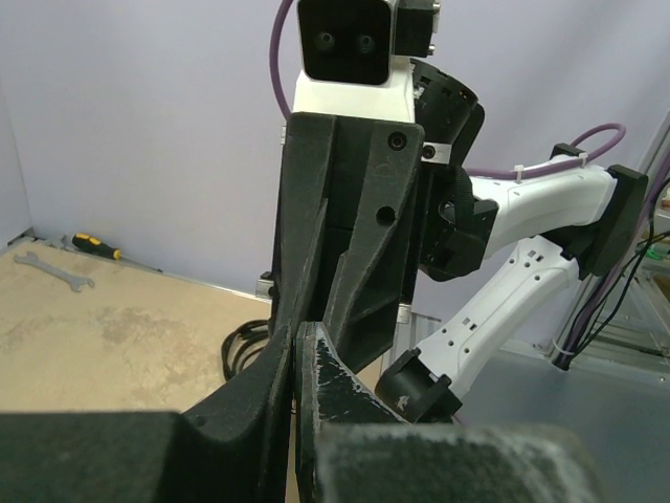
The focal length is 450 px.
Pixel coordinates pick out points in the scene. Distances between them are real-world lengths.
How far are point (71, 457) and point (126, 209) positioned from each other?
89.2 centimetres

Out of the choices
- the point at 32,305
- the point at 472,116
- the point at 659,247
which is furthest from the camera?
the point at 659,247

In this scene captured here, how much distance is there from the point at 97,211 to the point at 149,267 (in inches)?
5.66

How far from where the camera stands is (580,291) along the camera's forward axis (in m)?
0.722

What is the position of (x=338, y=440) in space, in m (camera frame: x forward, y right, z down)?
(0.033, 0.000, 0.014)

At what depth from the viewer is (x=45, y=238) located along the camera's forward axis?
0.909 metres

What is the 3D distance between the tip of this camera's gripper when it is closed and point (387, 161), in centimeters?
8.0

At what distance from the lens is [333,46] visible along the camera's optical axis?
7.88 inches

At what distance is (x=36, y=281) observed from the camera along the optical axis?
0.749 metres

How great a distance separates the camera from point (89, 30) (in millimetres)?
687

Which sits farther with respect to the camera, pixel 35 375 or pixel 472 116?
pixel 35 375

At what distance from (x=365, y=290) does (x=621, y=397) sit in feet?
2.386

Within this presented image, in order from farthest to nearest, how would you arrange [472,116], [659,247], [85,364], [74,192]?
[659,247] > [74,192] > [85,364] > [472,116]

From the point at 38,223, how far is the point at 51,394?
47.7 centimetres

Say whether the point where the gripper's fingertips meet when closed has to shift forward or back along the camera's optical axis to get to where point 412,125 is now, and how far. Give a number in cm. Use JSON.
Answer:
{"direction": "forward", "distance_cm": 4.2}

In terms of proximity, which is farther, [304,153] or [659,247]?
[659,247]

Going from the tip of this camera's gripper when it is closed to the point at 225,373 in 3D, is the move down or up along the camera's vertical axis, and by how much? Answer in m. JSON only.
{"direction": "down", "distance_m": 0.147}

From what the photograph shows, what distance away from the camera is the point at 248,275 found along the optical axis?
851 millimetres

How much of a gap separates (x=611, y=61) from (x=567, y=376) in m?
0.478

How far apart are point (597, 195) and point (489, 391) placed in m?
0.373

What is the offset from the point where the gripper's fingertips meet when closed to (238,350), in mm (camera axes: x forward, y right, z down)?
(532, -137, 125)

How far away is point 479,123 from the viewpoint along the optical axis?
309 millimetres

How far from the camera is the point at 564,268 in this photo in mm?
479

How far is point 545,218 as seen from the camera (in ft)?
1.349

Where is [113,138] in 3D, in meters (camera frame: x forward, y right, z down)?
(0.770, -0.384, -0.195)

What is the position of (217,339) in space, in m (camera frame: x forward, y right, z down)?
(0.700, -0.185, 0.137)

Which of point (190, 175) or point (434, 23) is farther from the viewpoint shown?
point (190, 175)
